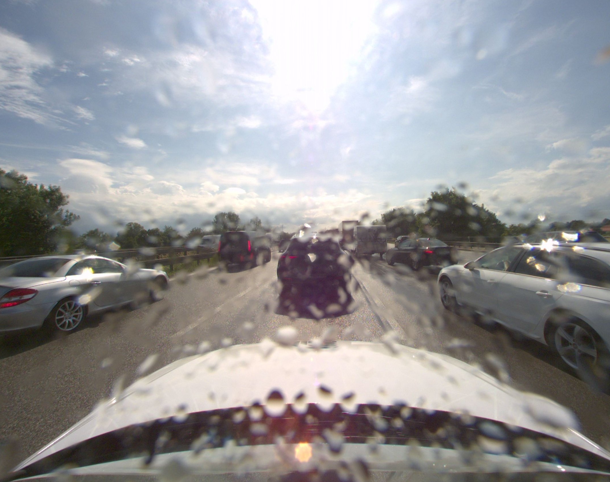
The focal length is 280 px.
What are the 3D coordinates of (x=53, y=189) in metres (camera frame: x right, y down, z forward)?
(-30.25, -6.18, 33.97)

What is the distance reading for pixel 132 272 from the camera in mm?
6364

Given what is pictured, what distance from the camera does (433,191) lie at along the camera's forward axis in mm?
44668

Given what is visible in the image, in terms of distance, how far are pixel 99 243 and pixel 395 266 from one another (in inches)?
3140

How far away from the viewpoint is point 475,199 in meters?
40.1

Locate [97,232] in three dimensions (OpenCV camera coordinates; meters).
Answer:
(-52.61, -2.10, 71.43)

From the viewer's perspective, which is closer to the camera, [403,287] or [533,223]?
[403,287]

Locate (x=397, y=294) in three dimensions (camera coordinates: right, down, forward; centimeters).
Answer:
(240, 136, 716)

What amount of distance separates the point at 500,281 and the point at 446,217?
143 ft

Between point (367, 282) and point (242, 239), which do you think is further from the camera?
point (242, 239)

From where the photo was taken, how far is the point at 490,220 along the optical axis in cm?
4067

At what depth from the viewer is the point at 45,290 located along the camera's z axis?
436 cm

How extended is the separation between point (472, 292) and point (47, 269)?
7.15m

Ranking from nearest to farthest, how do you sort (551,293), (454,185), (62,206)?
(551,293) < (62,206) < (454,185)

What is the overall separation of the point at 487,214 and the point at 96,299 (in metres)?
47.7

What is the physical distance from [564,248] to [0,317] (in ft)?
24.1

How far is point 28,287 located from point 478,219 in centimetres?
4663

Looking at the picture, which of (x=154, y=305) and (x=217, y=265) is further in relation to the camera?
(x=217, y=265)

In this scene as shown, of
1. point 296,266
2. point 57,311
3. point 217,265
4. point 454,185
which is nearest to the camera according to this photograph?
point 57,311

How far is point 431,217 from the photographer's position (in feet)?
153

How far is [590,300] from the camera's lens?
277 cm

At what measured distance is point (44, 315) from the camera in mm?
4322

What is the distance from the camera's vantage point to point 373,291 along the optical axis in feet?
25.2
